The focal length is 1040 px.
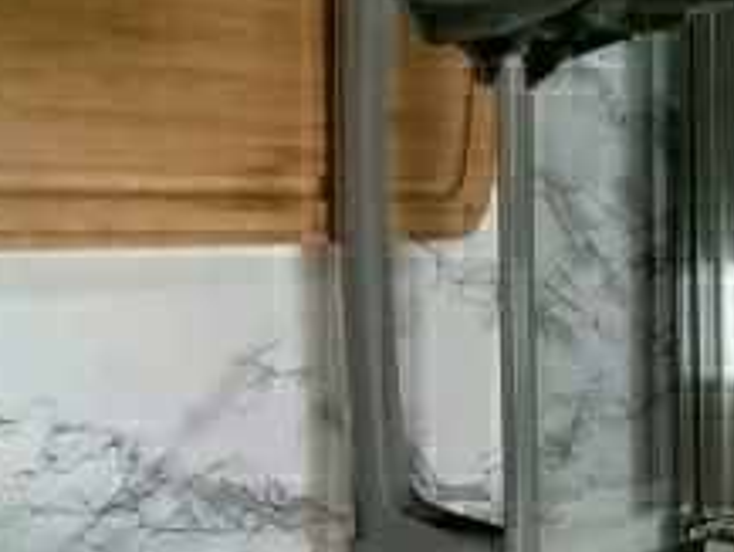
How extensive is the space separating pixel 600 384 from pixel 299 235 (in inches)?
7.17

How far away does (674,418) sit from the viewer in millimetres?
489

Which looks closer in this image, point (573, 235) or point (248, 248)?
point (248, 248)

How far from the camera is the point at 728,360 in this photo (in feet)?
1.46

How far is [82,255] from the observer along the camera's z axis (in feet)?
1.02

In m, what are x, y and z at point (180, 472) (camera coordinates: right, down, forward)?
(-0.059, 0.062, 0.332)

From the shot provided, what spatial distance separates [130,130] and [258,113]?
0.147ft

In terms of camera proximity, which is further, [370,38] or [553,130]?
[553,130]

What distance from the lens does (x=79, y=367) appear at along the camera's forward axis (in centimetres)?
31.2

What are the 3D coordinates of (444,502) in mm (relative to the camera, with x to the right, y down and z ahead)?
(29, 86, 401)

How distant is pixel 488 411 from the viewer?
415 mm

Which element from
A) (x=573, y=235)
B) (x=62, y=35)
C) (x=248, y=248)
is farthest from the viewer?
(x=573, y=235)

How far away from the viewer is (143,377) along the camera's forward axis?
0.32 m

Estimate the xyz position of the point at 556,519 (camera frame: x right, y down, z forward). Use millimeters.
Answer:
(79, 102, 442)

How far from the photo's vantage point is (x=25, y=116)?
0.929 ft

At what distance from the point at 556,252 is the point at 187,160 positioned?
18.7cm

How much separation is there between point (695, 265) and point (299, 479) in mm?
203

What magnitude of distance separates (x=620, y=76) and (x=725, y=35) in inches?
1.80

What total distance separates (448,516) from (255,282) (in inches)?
3.87

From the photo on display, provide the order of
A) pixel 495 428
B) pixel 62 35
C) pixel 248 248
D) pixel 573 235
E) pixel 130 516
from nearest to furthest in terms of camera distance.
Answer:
pixel 62 35, pixel 130 516, pixel 248 248, pixel 495 428, pixel 573 235

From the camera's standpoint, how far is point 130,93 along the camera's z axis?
301 millimetres

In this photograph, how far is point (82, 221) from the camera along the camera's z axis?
0.29 meters

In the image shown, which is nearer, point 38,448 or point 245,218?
point 38,448
